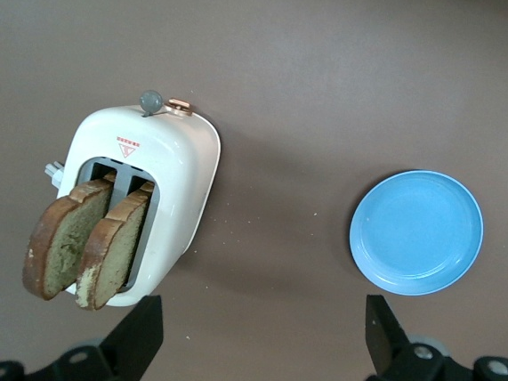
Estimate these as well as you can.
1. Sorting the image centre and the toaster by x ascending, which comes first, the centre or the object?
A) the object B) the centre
A
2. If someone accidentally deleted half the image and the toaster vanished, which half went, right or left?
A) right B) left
B
